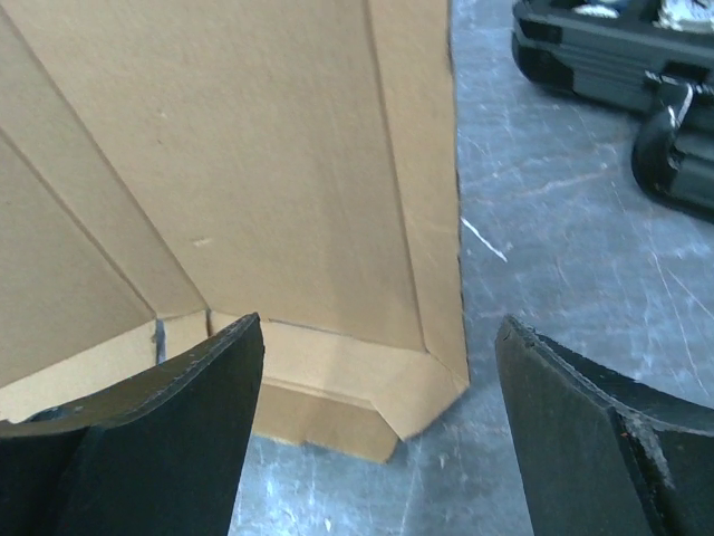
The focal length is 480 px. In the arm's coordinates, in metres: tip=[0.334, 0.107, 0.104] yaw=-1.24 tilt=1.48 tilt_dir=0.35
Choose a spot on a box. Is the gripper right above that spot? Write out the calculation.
Box: at (186, 153)
Spot straight below the gripper: (418, 416)
Offset right in the image ~ -0.071 m
Offset up in the image ~ 0.070 m
Image right, in the arm's axes = (cos(yaw), sin(yaw)) = (cos(-1.24), sin(-1.24)) = (0.325, -0.946)
Image up, in the arm's axes = (-sin(yaw), cos(yaw)) = (0.946, 0.325)
Move = offset right * image right + offset up * image up = -0.071 * (0.325, -0.946) + 0.070 * (0.946, 0.325) = (0.043, 0.090) m
New position = tip + move = (0.334, 0.107) + (0.043, 0.090) = (0.377, 0.197) m
Length of the move = sqrt(0.043**2 + 0.090**2) = 0.100 m
Lined up (within 0.02 m)? 0.100 >= 0.02, so no
